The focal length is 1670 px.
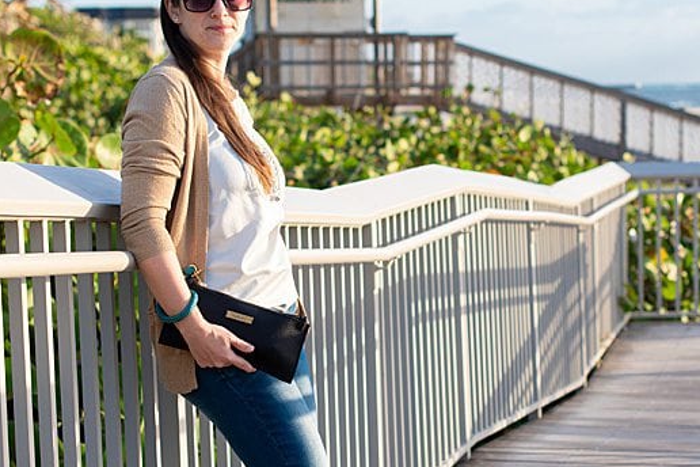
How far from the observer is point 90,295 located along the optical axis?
3608 mm

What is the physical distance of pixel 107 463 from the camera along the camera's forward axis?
3702 millimetres

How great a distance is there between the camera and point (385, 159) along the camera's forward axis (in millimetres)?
11270

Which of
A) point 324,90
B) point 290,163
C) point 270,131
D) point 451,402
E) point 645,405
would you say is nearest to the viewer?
point 451,402

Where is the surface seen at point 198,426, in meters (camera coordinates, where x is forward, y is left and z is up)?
(4.17, 0.37, -0.48)

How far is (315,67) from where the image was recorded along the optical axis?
1056 inches

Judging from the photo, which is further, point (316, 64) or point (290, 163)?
point (316, 64)

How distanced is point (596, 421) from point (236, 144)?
465 centimetres

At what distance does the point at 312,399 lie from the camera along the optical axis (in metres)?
3.91

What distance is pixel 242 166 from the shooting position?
365 cm

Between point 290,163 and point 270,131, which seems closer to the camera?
point 290,163

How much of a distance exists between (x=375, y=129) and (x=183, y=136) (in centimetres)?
924

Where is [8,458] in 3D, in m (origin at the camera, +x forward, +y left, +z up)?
(3.38, 0.68, -0.45)

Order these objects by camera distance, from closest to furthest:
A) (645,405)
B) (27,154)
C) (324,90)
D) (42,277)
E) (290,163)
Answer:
(42,277) < (27,154) < (645,405) < (290,163) < (324,90)

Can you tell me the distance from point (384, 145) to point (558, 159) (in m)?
1.91

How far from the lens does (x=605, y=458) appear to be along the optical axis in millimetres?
6982

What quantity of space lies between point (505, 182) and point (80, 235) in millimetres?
4138

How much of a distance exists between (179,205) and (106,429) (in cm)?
52

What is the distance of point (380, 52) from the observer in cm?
2619

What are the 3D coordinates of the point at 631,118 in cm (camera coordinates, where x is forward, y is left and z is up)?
(2733, -463, 189)

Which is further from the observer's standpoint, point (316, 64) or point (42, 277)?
point (316, 64)

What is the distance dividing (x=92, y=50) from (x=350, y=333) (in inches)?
537

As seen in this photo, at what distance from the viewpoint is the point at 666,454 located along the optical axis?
703 centimetres
